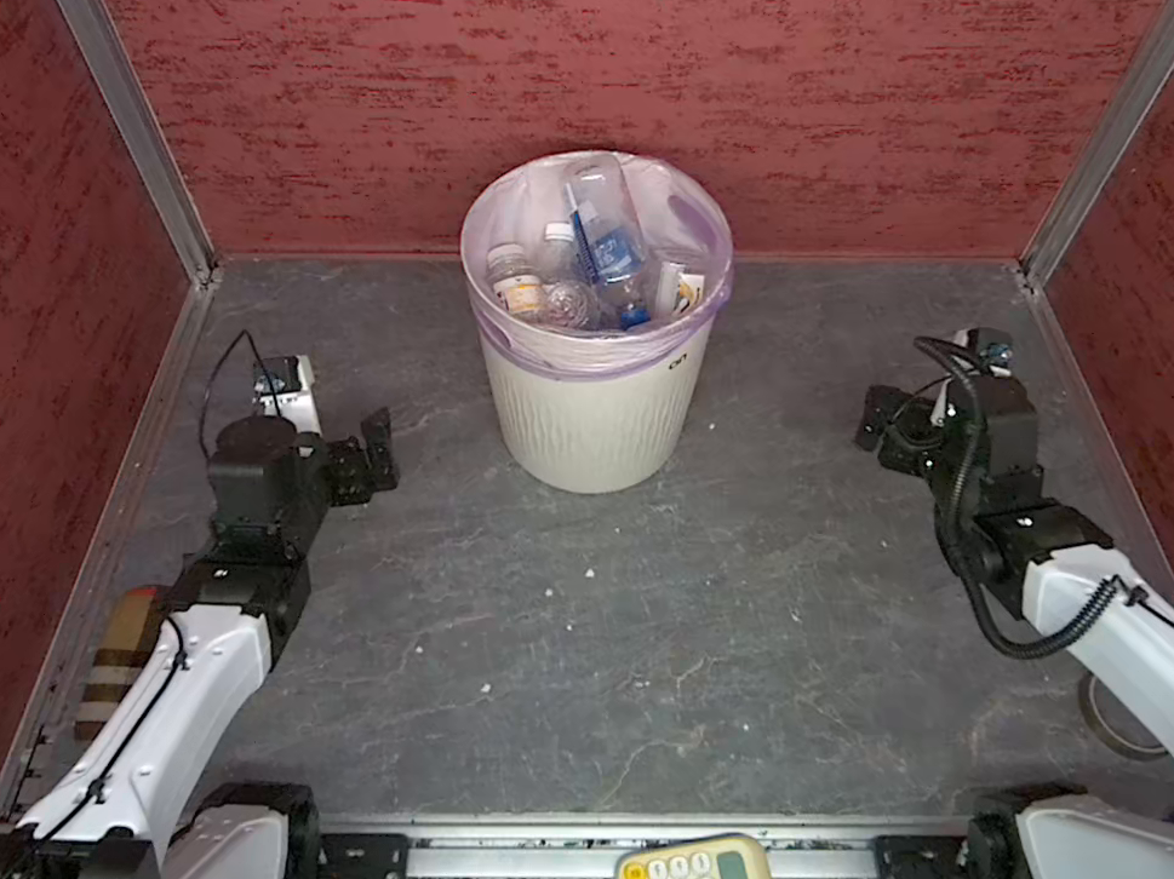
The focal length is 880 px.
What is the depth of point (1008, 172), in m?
1.155
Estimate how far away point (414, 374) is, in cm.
111.5
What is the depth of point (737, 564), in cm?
95.5
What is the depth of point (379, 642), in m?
0.900
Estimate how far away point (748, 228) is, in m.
1.220
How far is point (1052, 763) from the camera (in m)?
0.827
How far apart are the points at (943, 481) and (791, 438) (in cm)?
35.8
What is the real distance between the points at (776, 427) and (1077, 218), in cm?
51.9
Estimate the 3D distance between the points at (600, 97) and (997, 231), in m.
0.601
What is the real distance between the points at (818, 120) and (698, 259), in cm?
31.4
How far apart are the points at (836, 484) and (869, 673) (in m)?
0.217
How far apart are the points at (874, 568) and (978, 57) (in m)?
0.597
